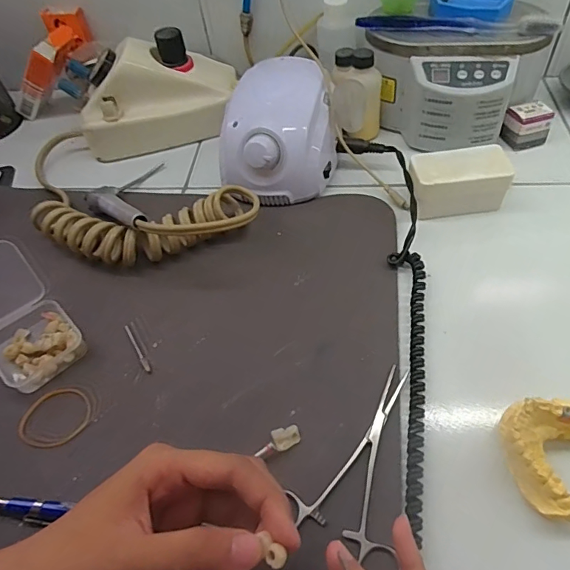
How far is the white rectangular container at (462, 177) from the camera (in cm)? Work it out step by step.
Edges: (413, 187), (514, 173)
Real size ≈ 9.1 cm
Size in the image = √((514 - 413)² + (187 - 173)²) = 102 px
Focal length ≈ 450 px
Distance = focal length × real size / size in the image = 450 × 9.1 / 102 = 40.1 cm
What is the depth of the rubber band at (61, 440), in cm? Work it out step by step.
Edges: (20, 419), (91, 419)
Real size ≈ 4.8 cm
Size in the image = 91 - 20 = 71 px
Distance = focal length × real size / size in the image = 450 × 4.8 / 71 = 30.4 cm
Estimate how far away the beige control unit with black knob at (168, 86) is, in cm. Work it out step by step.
Edges: (90, 94), (231, 94)
Real size ≈ 15.1 cm
Size in the image = 231 - 90 = 141 px
Distance = focal length × real size / size in the image = 450 × 15.1 / 141 = 48.2 cm
